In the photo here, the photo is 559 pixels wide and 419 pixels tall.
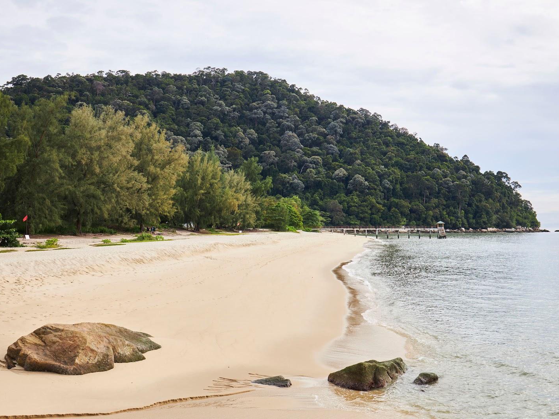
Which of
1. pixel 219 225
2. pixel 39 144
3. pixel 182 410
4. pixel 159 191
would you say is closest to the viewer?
pixel 182 410

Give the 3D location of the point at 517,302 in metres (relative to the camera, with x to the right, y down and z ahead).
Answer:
(9.83, 3.83, 17.45)

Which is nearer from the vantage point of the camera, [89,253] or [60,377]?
[60,377]

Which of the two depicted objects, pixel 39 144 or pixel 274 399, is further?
pixel 39 144

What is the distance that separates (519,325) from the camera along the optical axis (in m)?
13.1

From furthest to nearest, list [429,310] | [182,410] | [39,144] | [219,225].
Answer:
1. [219,225]
2. [39,144]
3. [429,310]
4. [182,410]

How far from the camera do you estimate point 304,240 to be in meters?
55.5

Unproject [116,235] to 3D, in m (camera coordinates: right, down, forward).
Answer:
(-15.53, 2.52, 40.44)

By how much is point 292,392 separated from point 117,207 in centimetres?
3781

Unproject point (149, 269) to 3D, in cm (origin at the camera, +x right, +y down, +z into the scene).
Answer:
(-595, 274, 1937)

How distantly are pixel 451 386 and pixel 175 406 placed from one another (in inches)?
198

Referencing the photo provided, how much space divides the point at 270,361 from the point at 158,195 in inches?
1563

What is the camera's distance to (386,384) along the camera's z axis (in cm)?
746

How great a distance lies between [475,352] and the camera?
33.3 ft

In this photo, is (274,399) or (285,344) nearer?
(274,399)

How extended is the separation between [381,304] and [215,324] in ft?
26.0

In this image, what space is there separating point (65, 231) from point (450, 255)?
125 feet

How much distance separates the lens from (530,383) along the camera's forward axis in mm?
8183

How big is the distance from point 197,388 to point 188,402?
541 millimetres

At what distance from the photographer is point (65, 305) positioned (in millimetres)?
11302

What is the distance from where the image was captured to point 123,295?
13245 mm

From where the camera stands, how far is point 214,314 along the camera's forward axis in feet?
38.7

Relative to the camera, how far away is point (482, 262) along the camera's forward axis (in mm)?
37114
